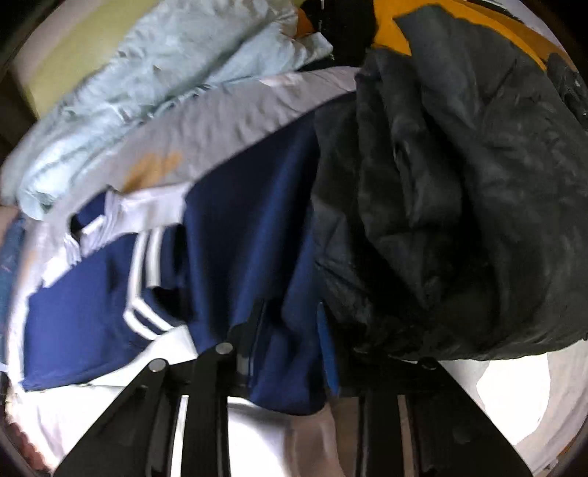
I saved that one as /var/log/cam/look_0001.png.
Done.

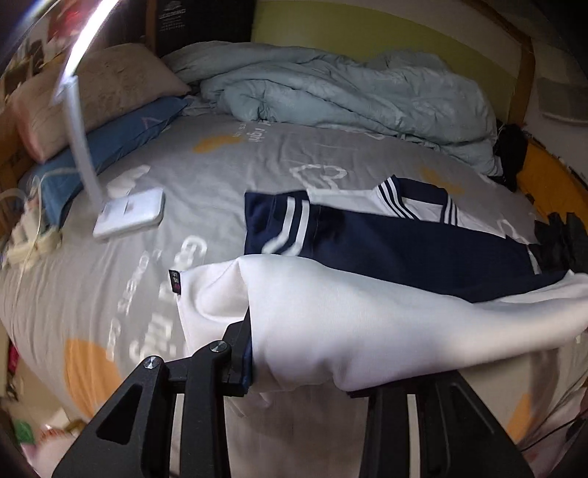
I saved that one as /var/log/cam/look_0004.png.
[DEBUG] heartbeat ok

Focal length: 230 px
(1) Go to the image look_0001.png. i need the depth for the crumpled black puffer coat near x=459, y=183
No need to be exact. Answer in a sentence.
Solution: It's about 59 mm away.
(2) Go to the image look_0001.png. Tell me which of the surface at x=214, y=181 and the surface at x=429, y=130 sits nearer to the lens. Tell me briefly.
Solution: The surface at x=429, y=130.
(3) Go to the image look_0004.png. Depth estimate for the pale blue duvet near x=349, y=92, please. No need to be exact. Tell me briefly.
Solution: 557 mm, roughly.
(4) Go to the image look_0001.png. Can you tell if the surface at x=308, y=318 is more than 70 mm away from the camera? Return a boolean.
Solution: True
